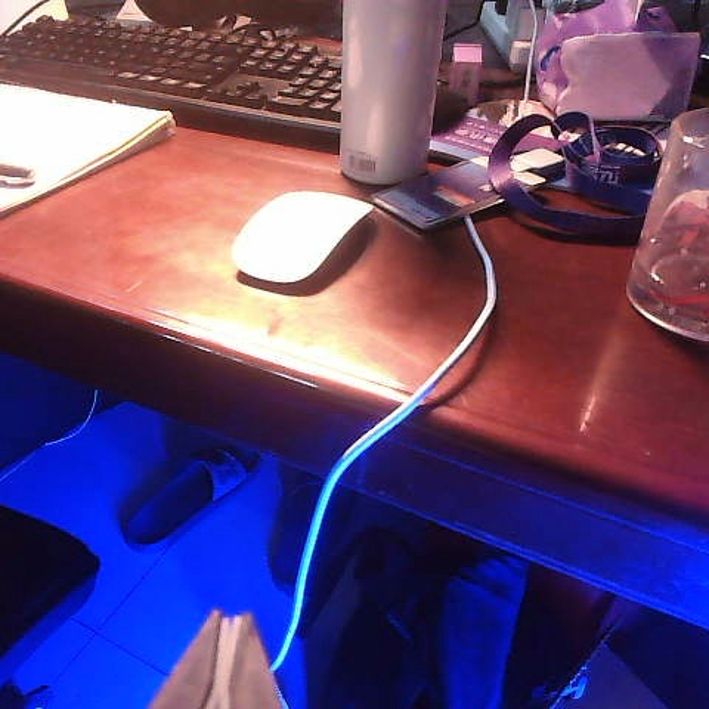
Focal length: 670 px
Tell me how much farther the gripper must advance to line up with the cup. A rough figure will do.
23 cm
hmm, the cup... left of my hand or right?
Right
